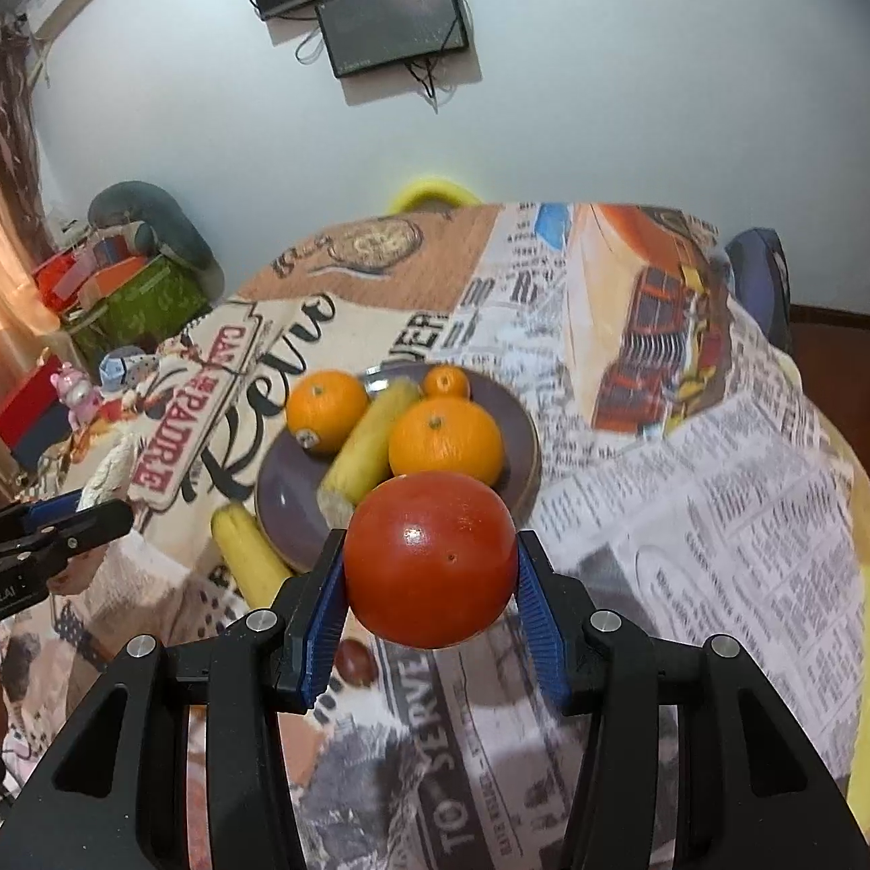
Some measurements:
Q1. Taking x as the pixel column, increasing rightward, which object would argmax over x return: the tomato at <432, 540> or the banana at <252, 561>?
A1. the tomato

Q2. Sharing only one half of the picture, left or right, which half would mostly leave out the plate at <290, 476>?
A2. right

Q3. Suppose the banana and the tomato at <432, 540> swapped spots. In the image, which side of the banana would the tomato at <432, 540> then be on: right or left?
A3. left

Q4. At a constant speed, which of the tomato at <432, 540> or the banana would the camera reach sooner if heading straight for it?
A4. the tomato

